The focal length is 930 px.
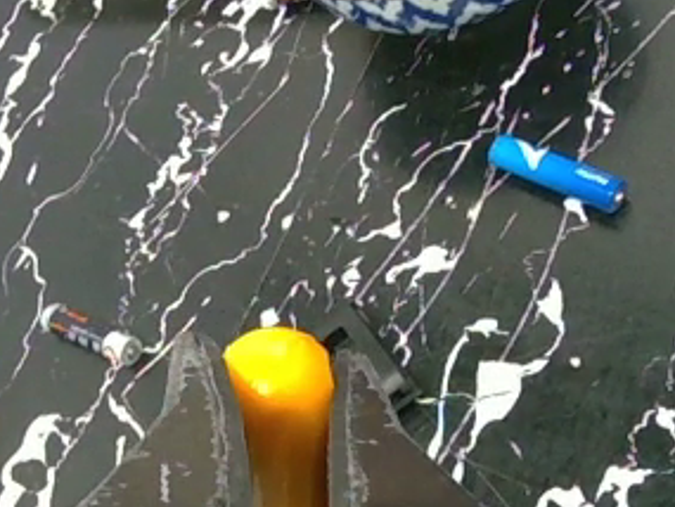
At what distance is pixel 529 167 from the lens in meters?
0.282

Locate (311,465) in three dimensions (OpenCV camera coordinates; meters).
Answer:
(-0.004, 0.028, 0.123)

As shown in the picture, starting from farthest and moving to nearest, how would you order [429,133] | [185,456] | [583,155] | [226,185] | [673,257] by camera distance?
[226,185] → [429,133] → [583,155] → [673,257] → [185,456]

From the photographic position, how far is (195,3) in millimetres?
397

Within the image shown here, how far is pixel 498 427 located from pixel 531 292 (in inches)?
1.63

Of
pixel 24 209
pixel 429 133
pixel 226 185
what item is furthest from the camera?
pixel 24 209

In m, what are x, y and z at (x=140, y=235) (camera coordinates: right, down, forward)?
(-0.073, -0.007, 0.342)

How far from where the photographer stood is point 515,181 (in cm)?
29.3

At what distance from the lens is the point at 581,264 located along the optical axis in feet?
0.887

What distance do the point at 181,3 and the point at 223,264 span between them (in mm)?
140

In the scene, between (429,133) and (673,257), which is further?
(429,133)

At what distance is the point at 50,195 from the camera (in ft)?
1.221

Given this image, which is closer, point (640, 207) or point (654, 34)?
point (640, 207)

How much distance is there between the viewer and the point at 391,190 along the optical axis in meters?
0.309

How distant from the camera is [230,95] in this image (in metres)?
0.360

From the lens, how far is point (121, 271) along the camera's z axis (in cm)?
33.7

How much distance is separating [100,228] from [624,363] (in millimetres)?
199

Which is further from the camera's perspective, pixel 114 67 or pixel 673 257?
pixel 114 67

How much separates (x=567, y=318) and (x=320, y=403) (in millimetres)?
157

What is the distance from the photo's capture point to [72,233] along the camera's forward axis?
35.6 centimetres

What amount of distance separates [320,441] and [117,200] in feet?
0.825

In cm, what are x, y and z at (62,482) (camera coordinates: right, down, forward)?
(-9.0, 7.5, 30.2)

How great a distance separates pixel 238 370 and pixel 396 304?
0.168m
